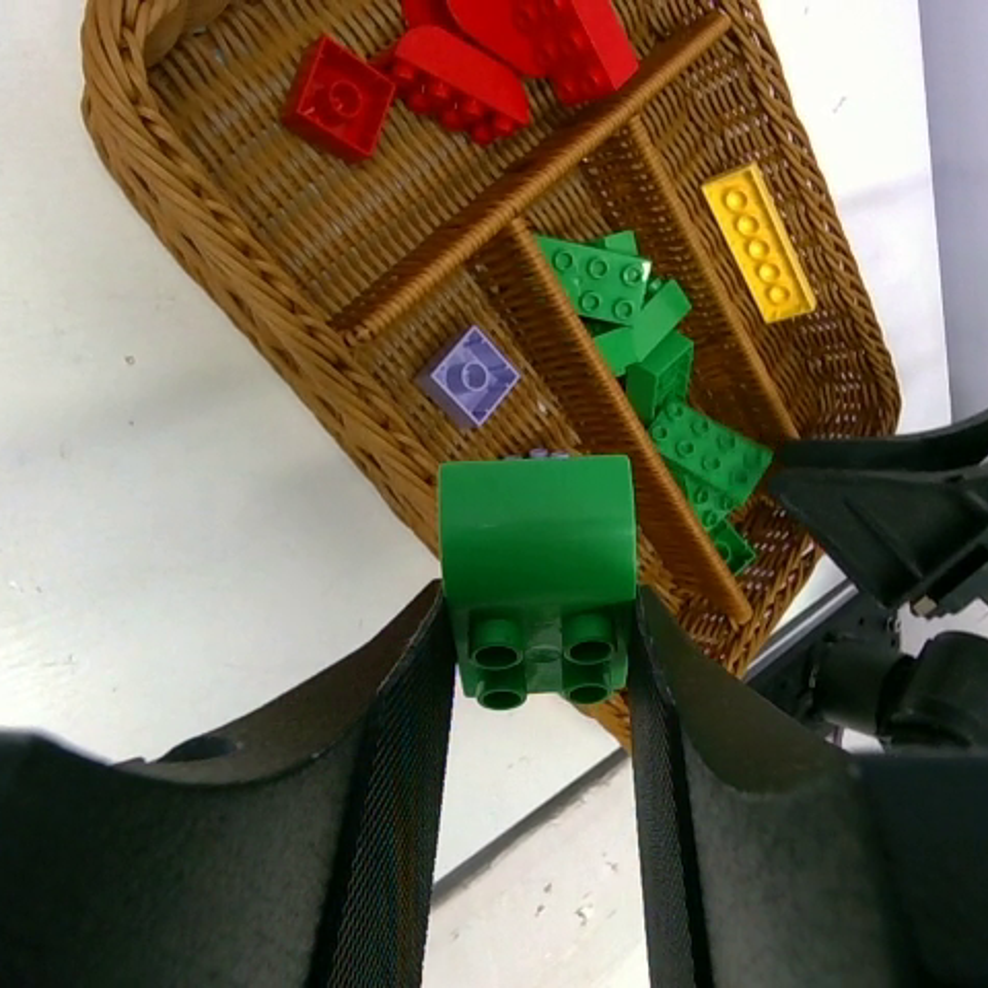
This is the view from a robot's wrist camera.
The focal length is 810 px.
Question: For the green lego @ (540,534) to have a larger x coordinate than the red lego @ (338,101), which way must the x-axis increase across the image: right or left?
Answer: Right.

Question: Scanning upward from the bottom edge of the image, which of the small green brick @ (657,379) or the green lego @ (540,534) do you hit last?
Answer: The small green brick.

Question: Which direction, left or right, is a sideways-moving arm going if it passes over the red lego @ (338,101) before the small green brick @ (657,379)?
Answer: Right.

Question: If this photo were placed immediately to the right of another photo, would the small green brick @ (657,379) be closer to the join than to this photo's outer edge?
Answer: No.

